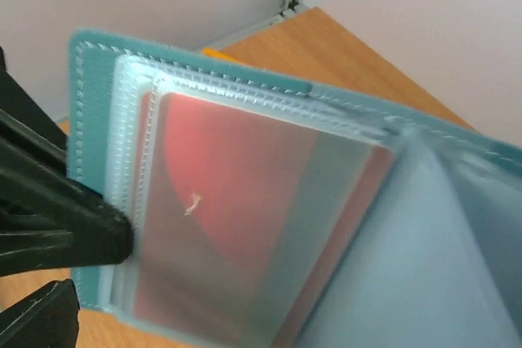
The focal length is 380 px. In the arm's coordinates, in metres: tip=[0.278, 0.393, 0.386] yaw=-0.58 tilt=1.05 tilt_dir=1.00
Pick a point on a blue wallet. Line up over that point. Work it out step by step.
Blue wallet: pixel (414, 317)
Where the gripper would land: (217, 322)
Error right in the picture ≈ 0.037 m
Error up in the picture ≈ -0.009 m
Picture right, in the arm's axes = (cos(yaw), sin(yaw)) = (cos(-0.58), sin(-0.58)) = (0.836, -0.548)
Picture up, in the arm's axes = (-sin(yaw), cos(yaw)) = (0.548, 0.836)
Move = error right × picture right + error up × picture up = 0.037 × (0.836, -0.548) + (-0.009) × (0.548, 0.836) = (0.026, -0.028) m
Goal = tip + move = (0.278, 0.393) + (0.026, -0.028) = (0.304, 0.365) m
Length of the move = √(0.026² + (-0.028)²) = 0.038 m
Lined up before the move (within 0.02 m)? 0.038 ≥ 0.02, so no
